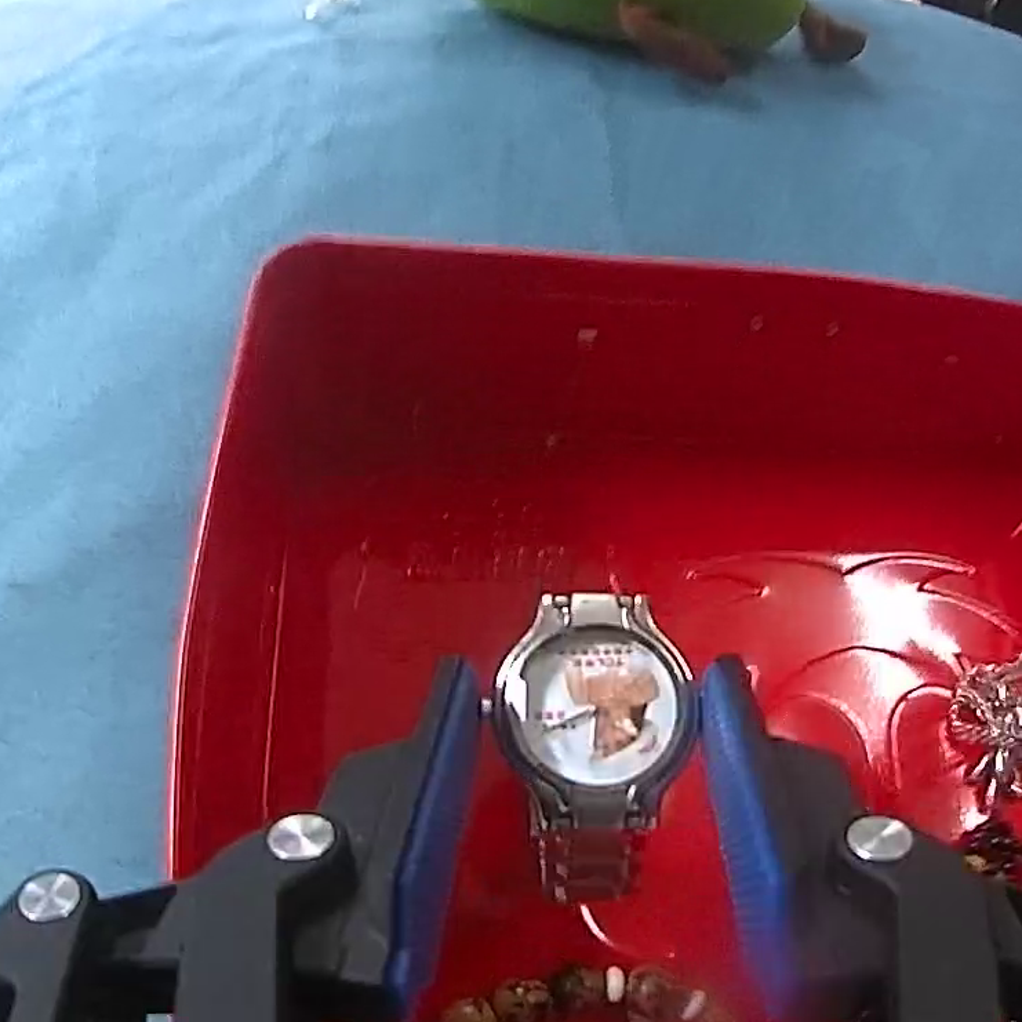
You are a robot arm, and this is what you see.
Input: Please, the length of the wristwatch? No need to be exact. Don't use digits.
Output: four centimetres
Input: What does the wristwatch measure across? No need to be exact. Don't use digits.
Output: three centimetres
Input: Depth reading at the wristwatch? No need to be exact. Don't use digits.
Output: twelve centimetres
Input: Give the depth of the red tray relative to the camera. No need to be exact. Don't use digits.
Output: twenty-four centimetres
